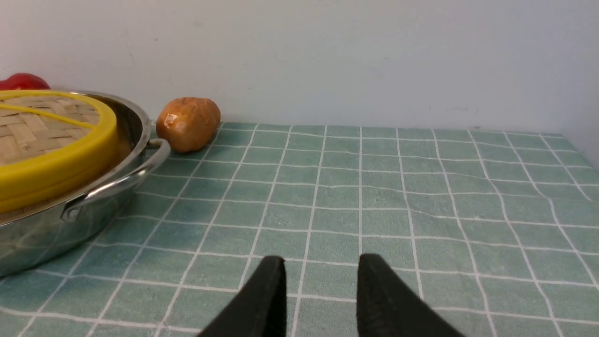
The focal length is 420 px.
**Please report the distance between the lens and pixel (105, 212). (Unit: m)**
0.383 metres

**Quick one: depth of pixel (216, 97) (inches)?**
23.3 inches

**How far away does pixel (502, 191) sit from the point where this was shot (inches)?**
17.9 inches

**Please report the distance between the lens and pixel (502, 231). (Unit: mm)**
399 millimetres

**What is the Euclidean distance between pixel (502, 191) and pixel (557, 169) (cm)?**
9.1 centimetres

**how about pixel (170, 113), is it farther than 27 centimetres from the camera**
yes

